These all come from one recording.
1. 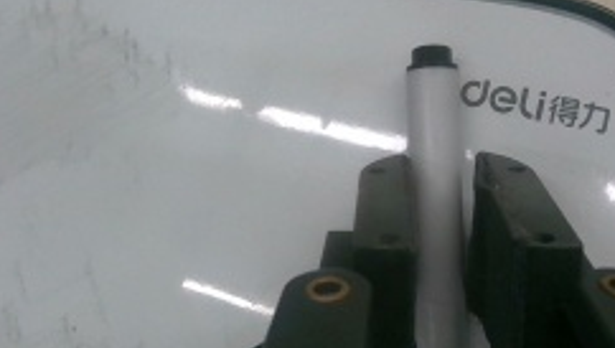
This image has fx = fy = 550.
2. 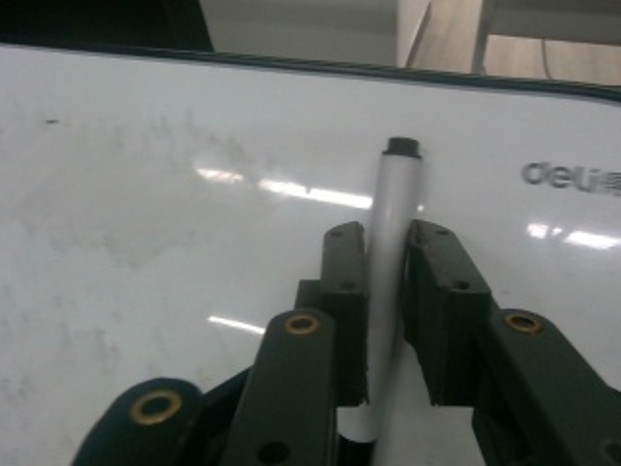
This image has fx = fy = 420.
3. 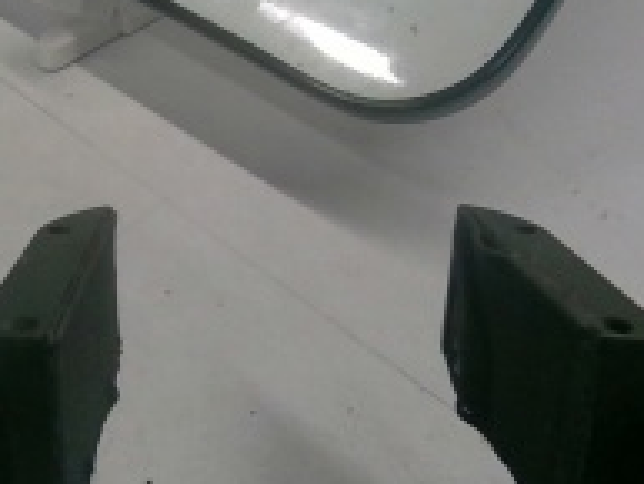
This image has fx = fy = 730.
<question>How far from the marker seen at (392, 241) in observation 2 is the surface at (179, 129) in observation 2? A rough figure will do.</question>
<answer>Measured in 3D, the distance from the surface at (179, 129) in observation 2 to the marker seen at (392, 241) in observation 2 is 3 in.</answer>
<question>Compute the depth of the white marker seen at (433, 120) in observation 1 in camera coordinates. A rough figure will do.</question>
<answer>The white marker seen at (433, 120) in observation 1 sits 4 in from the camera.</answer>
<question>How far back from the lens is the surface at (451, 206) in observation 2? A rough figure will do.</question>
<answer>The distance between the camera and the surface at (451, 206) in observation 2 comes out to 4 in.</answer>
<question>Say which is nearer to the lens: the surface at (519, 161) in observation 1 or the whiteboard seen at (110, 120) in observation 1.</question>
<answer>Out of the surface at (519, 161) in observation 1 and the whiteboard seen at (110, 120) in observation 1, closest to the camera is the surface at (519, 161) in observation 1.</answer>
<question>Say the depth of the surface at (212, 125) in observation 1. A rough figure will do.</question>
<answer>The camera sees the surface at (212, 125) in observation 1 at a depth of 5 in.</answer>
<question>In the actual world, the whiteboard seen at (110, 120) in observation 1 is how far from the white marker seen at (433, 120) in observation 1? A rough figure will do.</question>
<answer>From the whiteboard seen at (110, 120) in observation 1 to the white marker seen at (433, 120) in observation 1 it is 3 in.</answer>
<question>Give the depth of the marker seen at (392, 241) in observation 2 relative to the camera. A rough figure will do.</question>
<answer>The distance between the lens and the marker seen at (392, 241) in observation 2 is 3 in.</answer>
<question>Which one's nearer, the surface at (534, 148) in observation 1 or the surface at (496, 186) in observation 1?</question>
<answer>Measured from the camera, the closer of the surface at (534, 148) in observation 1 and the surface at (496, 186) in observation 1 is the surface at (496, 186) in observation 1.</answer>
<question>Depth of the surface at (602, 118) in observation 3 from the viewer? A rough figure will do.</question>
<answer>The distance between the lens and the surface at (602, 118) in observation 3 is 8 in.</answer>
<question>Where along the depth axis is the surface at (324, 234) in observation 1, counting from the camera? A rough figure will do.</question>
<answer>The distance from the camera to the surface at (324, 234) in observation 1 is 5 in.</answer>
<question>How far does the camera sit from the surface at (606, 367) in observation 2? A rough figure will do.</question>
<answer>The distance from the camera to the surface at (606, 367) in observation 2 is 4 in.</answer>
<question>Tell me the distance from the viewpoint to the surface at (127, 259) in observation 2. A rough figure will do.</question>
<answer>The distance between the lens and the surface at (127, 259) in observation 2 is 5 in.</answer>
